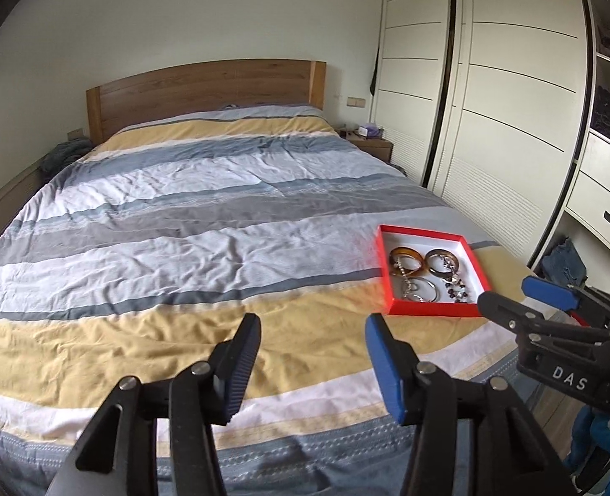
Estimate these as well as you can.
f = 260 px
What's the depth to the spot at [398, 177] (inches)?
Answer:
The camera is separated from the spot at [398, 177] by 34.7 in.
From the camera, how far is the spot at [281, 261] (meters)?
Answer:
The depth of the spot at [281, 261] is 0.465 m.
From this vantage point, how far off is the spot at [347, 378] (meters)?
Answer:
Seen from the camera, the spot at [347, 378] lies at a depth of 0.290 m.
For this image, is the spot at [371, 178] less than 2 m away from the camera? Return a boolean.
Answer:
True
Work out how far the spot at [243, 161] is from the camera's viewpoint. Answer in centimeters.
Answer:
The spot at [243, 161] lies at roughly 94.0 cm from the camera.
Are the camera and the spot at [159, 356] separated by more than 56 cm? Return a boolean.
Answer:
False
